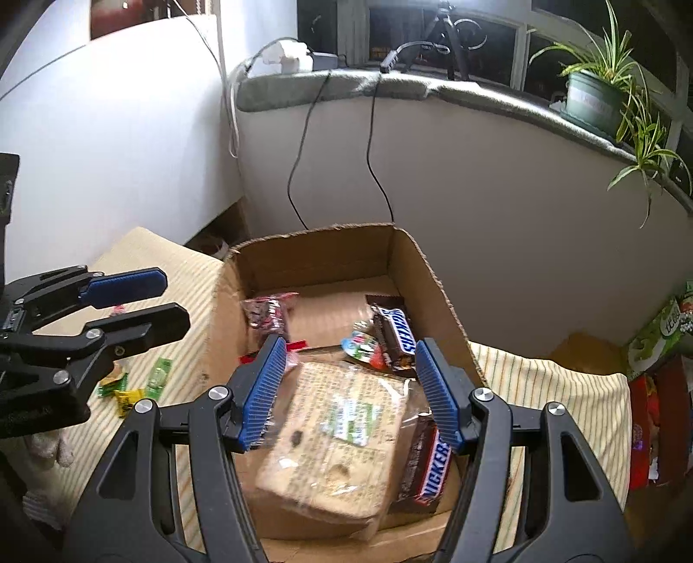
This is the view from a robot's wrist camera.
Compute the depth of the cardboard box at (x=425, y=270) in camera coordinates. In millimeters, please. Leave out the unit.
213
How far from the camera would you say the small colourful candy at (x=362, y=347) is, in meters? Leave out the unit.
0.206
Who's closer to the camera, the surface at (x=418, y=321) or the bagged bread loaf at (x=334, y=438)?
bagged bread loaf at (x=334, y=438)
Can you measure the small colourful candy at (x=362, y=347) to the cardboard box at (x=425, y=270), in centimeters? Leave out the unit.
8.0
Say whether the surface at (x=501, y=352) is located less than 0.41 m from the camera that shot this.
Yes.
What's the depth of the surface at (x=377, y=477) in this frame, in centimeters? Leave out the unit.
12.2
